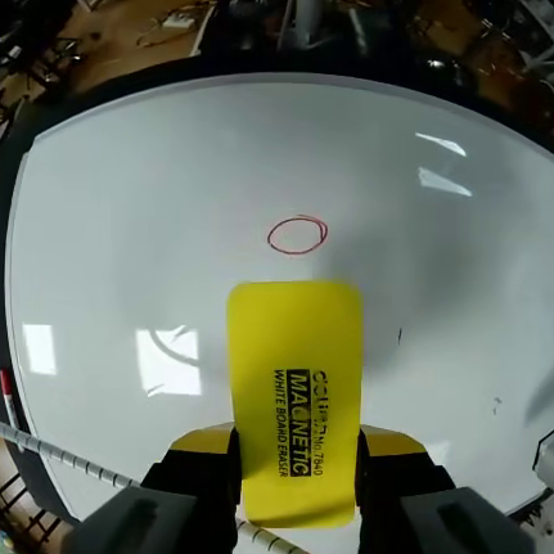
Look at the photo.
For the yellow eraser, the width is 0.04 meters.
The yellow eraser appears at a camera distance of 0.09 meters.
